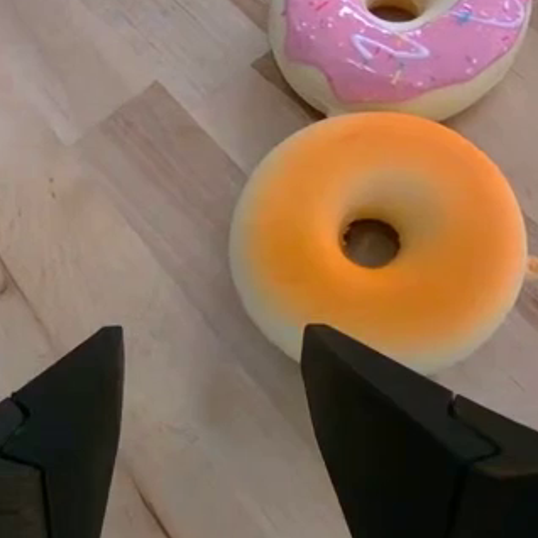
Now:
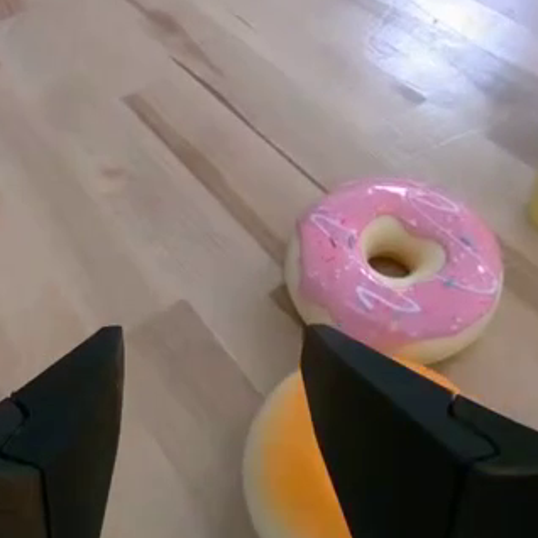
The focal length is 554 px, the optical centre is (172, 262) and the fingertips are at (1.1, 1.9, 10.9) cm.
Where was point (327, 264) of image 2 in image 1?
[318, 12]
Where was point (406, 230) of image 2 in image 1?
out of view
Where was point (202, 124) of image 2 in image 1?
out of view
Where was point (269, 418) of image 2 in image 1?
[255, 196]
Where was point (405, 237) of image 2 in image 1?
out of view
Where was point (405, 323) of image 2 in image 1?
[410, 72]
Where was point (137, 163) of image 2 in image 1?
out of view
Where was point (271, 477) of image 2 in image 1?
[258, 256]
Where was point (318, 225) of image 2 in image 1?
out of view
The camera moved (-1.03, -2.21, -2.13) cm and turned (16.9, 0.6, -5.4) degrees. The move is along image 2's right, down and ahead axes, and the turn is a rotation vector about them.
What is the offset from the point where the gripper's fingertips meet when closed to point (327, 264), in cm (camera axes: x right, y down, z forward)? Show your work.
Same point in image 1: (318, 12)
Lens distortion: small
Corrected for the turn = (318, 12) rotated by (-16.9, -0.6, 5.4) degrees = (314, 203)
Disparity in y = 203 - 264 = -61 px
Pixels from centre = 203 - 262 = -59 px
Depth = (focal length × move down - pixels from centre × move ahead) / disparity = (554 × (-2.21) - (-59) × (-2.13)) / (-61) = (-1224.34 - 125.67) / (-61) = -1350.01 / (-61) = 22.1 cm
Right of the camera = (x - centre x) × depth / focal length = (327 - 172) × 22.1 / 554 = 6.2 cm
Down from the camera = (y - centre y) × depth / focal length = (264 - 262) × 22.1 / 554 = 0.1 cm
From the fingertips = (right, down, depth) - fingertips = (6.2, 0.1, 22.1) - (1.1, 1.9, 10.9) = (5.1, -1.8, 11.2) cm
Is that point where the fingertips would close? no
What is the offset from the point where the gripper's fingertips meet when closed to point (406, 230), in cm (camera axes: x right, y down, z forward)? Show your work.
Same point in image 1: out of view, so can't triangulate
Estimated depth ≈ 22.6 cm
Right of the camera = (x - centre x) × depth / focal length = (406 - 172) × 22.6 / 554 = 9.5 cm
Down from the camera = (y - centre y) × depth / focal length = (230 - 262) × 22.6 / 554 = -1.3 cm
From the fingertips = (right, down, depth) - fingertips = (9.5, -1.3, 22.6) - (1.1, 1.9, 10.9) = (8.4, -3.2, 11.7) cm
Is that point where the fingertips would close? no
